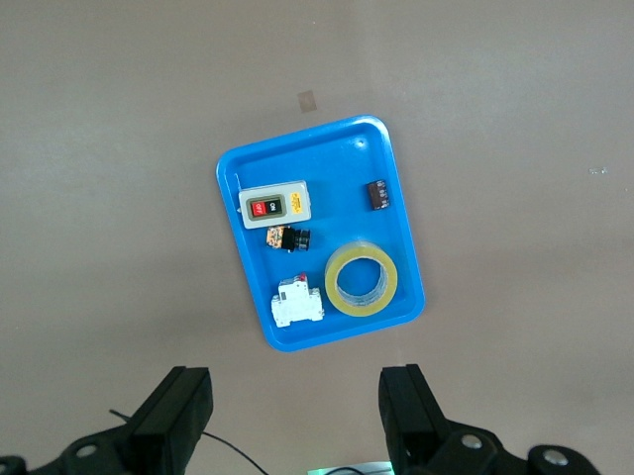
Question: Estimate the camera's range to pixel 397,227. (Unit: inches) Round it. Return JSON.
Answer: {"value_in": 24}

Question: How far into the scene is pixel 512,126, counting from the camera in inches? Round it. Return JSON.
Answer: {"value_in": 23}

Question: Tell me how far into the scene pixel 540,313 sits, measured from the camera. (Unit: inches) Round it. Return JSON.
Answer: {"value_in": 26}

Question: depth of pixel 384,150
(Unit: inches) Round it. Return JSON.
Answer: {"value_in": 23}

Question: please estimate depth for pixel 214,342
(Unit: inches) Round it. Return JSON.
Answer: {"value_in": 26}

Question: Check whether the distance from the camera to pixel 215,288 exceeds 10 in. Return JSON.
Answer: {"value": true}

